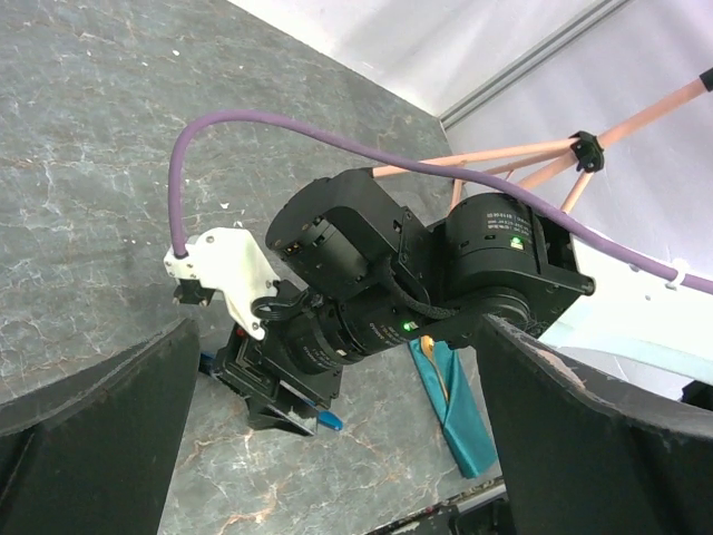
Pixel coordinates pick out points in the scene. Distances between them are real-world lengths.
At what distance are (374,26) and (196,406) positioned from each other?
693 millimetres

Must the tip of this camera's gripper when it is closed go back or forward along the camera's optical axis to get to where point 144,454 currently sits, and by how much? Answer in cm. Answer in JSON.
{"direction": "back", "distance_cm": 4.5}

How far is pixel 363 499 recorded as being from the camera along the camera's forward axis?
485 mm

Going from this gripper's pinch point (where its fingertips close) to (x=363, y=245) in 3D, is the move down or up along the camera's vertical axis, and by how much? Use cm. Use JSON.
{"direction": "up", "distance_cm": 3.1}

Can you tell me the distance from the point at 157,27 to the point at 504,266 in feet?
1.69

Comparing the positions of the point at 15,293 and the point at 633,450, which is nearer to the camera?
the point at 633,450

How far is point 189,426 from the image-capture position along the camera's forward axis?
38.9 centimetres

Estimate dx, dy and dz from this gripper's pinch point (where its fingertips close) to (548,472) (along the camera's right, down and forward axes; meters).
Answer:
(0.046, 0.023, -0.051)

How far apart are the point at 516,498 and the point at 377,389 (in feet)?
1.51

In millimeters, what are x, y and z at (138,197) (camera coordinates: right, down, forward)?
(-204, -65, 443)

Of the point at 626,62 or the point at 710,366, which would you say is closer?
the point at 710,366

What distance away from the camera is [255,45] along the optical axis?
679mm

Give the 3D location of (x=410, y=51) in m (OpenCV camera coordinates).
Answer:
(0.099, -0.398, 0.892)

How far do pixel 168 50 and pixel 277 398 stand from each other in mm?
434

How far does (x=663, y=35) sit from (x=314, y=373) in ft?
2.93

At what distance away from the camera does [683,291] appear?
27.5 centimetres

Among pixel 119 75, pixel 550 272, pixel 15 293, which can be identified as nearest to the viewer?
pixel 550 272

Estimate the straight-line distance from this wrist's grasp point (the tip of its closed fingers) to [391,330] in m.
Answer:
0.15

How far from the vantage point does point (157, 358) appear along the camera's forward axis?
4.46 inches

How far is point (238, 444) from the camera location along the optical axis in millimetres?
414

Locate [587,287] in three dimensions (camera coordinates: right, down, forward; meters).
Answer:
(0.120, 0.010, 0.254)

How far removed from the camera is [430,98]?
1.03m

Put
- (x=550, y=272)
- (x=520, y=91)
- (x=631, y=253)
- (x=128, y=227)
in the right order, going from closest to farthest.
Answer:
(x=550, y=272)
(x=631, y=253)
(x=128, y=227)
(x=520, y=91)

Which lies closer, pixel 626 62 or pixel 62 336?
pixel 62 336

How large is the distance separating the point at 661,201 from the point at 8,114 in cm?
88.9

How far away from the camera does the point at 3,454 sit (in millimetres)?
61

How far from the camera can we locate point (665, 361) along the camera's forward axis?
0.29 m
